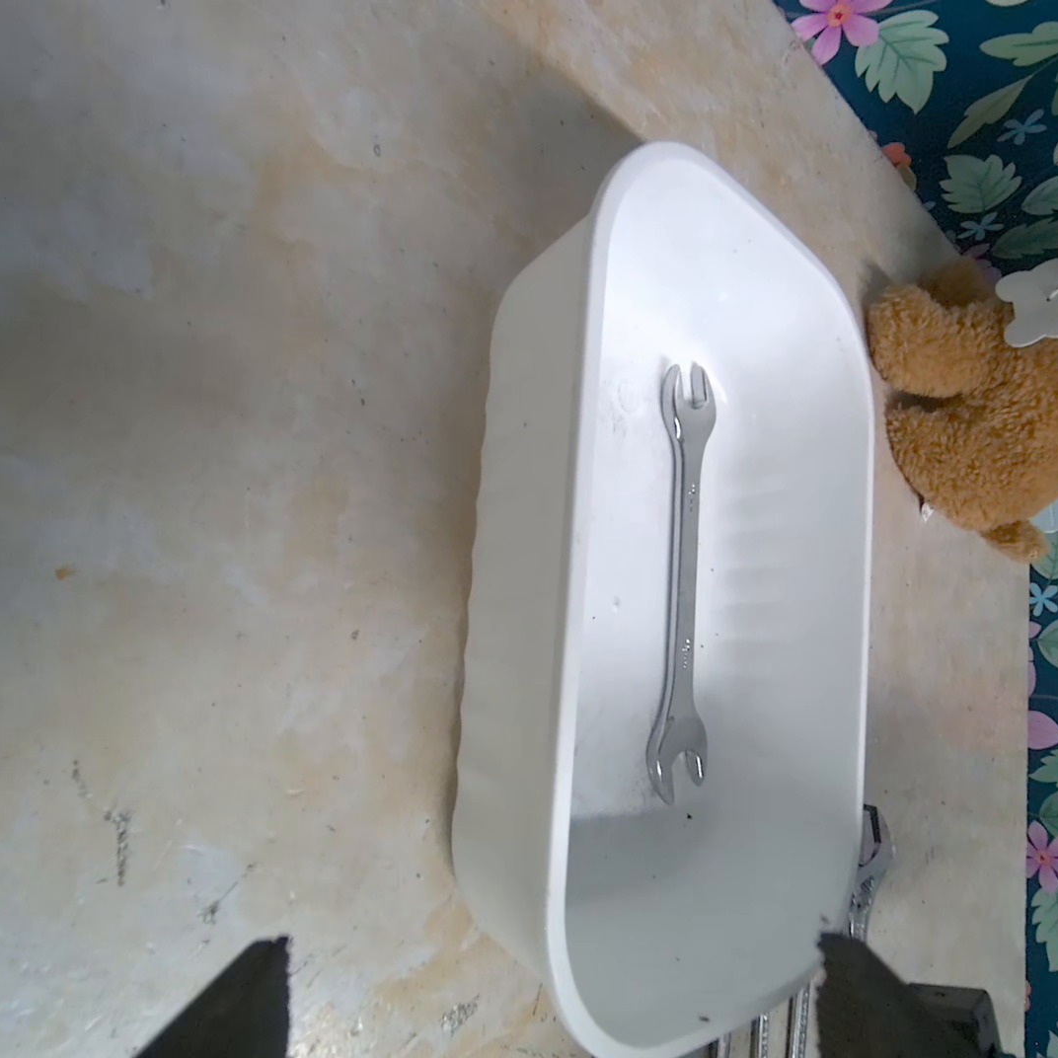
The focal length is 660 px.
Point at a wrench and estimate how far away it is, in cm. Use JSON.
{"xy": [680, 742], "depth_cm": 26.8}
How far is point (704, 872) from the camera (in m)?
0.26
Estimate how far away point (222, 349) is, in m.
0.17
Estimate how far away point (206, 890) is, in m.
0.16
